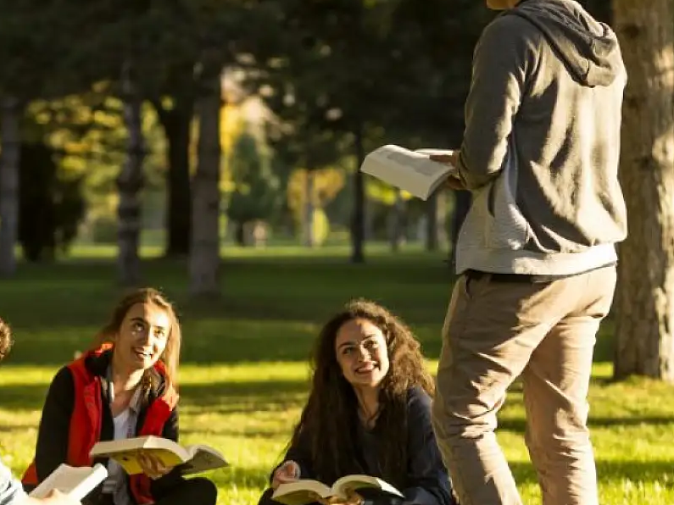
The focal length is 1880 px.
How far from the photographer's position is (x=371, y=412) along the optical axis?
8194 millimetres

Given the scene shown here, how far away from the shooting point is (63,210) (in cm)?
5890

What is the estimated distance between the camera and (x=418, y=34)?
33.9m

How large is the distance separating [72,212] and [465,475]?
54.2 m

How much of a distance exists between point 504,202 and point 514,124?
0.84ft

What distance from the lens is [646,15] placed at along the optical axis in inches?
598

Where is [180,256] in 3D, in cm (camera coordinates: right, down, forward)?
(-427, 10, 5108)

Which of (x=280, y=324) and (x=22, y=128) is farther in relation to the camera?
(x=22, y=128)

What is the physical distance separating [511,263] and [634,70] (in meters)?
9.77

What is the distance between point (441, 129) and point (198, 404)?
24410 mm

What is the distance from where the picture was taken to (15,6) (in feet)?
99.3

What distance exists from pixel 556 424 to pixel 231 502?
4.48 meters

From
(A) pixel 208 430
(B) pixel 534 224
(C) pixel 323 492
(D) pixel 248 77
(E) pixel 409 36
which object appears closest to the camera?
(B) pixel 534 224

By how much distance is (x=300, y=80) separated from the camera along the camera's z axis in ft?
127

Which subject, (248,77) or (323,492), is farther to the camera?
(248,77)

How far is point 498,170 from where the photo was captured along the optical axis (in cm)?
578

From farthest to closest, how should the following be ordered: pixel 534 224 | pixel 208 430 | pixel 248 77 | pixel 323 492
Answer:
pixel 248 77 > pixel 208 430 > pixel 323 492 > pixel 534 224

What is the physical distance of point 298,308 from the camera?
3132cm

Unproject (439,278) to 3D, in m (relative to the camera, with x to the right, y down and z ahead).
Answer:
(2.48, 0.63, 45.64)

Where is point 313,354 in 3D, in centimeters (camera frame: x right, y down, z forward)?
(-11, 45, 831)

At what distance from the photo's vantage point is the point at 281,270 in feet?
168

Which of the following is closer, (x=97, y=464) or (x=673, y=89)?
(x=97, y=464)

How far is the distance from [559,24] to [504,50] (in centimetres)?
20
